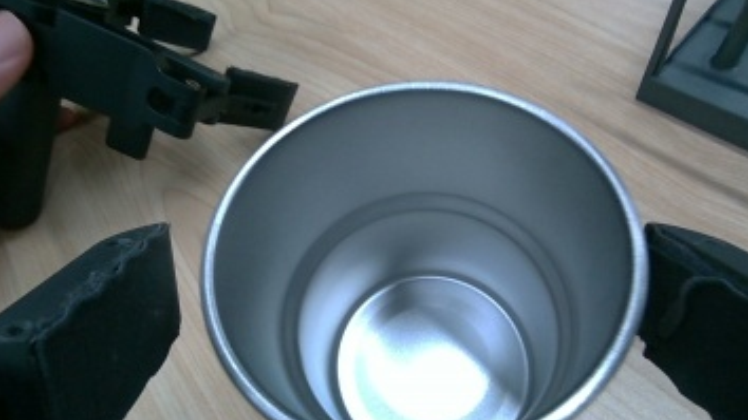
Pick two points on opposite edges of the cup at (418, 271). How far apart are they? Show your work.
Physical size ≈ 7.3 cm
Edge pixels: (203, 271), (645, 271)
Size in the image = 645 - 203 = 442 px
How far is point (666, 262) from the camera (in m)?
0.074
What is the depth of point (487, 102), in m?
0.100
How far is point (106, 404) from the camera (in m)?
0.067
